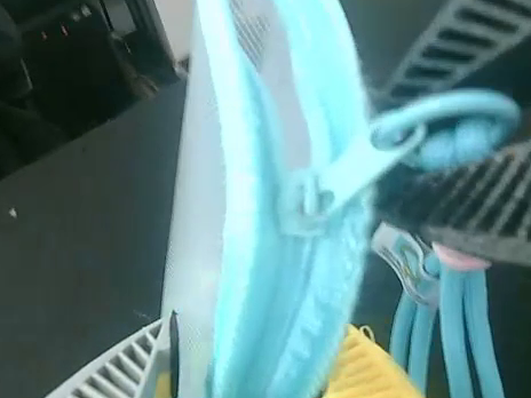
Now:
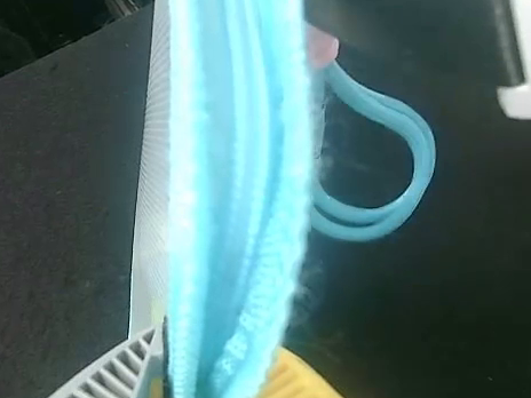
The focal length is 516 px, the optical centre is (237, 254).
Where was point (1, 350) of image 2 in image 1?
out of view
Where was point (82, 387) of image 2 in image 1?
on the gripper
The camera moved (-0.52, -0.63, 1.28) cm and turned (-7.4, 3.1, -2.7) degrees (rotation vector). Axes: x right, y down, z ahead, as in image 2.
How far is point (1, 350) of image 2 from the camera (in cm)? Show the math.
Match in image 1: out of view, so can't triangulate
Depth by eye ≈ 28.8 cm
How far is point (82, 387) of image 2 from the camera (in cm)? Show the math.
Match in image 1: it moves with the camera, so can't triangulate
Depth by eye ≈ 10.5 cm
